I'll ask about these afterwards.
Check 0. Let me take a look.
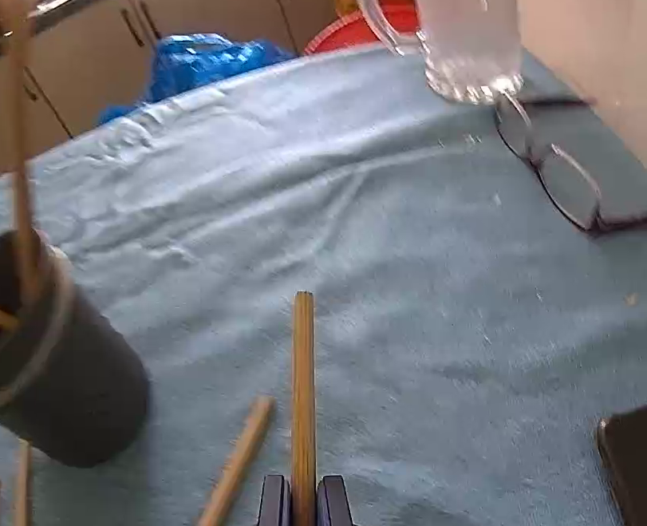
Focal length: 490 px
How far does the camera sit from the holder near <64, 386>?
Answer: Close to 7.1 inches.
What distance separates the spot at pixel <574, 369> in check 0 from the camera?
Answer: The spot at pixel <574, 369> in check 0 sits about 7.9 inches away.
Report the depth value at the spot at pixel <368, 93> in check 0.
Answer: Its depth is about 15.6 inches.
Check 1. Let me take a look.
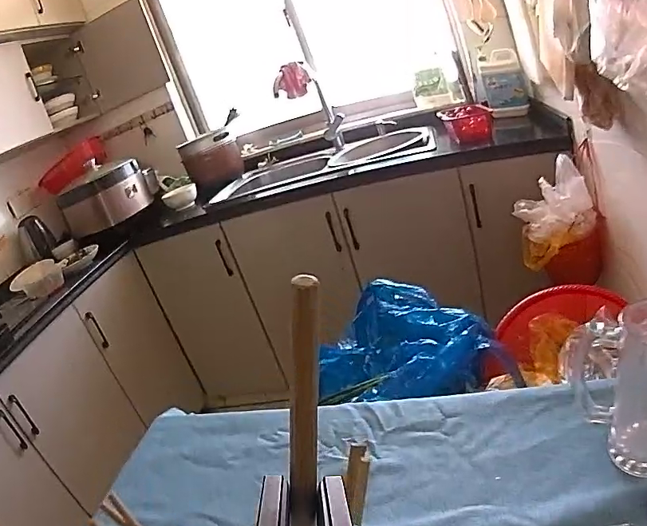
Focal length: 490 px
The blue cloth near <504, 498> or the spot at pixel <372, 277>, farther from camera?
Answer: The spot at pixel <372, 277> is more distant.
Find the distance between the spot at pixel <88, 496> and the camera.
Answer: The depth is 45.6 inches.
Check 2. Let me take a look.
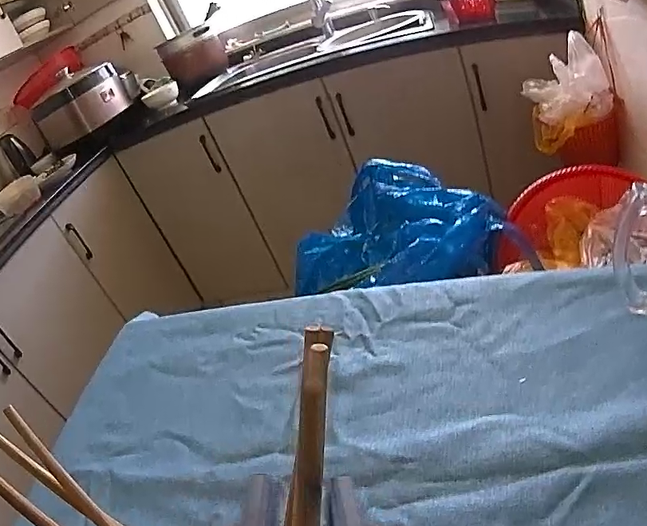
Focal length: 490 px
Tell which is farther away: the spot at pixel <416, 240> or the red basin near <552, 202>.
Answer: I'd go with the red basin near <552, 202>.
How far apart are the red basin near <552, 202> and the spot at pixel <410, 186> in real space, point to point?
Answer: That's roughly 9.6 inches.
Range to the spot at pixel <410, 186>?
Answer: 32.4 inches from the camera.
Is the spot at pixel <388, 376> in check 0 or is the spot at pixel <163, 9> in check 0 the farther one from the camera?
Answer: The spot at pixel <163, 9> in check 0 is the more distant one.
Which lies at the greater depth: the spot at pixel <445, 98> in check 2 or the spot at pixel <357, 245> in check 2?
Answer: I'd go with the spot at pixel <445, 98> in check 2.
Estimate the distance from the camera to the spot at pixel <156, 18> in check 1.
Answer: I'd estimate 72.7 inches.
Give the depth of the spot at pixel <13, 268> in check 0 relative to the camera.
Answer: Its depth is about 7.9 inches.
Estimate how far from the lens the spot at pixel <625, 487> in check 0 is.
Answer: 6.0 inches or so.
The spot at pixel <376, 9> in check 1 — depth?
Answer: About 67.8 inches from the camera.
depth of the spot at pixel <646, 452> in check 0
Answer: Approximately 6.3 inches.
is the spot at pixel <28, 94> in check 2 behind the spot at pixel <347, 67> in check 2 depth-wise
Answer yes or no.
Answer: Yes
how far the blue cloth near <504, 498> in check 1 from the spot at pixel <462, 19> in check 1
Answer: ~64.3 inches
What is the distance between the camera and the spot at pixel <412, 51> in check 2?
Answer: Close to 45.9 inches.
